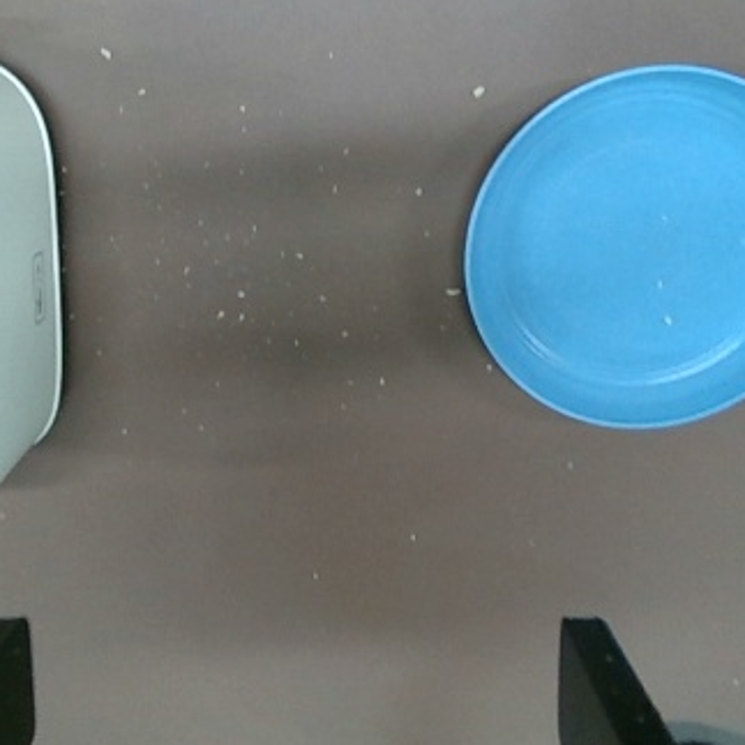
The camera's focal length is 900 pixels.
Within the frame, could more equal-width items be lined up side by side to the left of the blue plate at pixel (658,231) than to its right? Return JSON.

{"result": "yes"}

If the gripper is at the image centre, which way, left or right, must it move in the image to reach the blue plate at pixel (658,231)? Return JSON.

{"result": "right"}

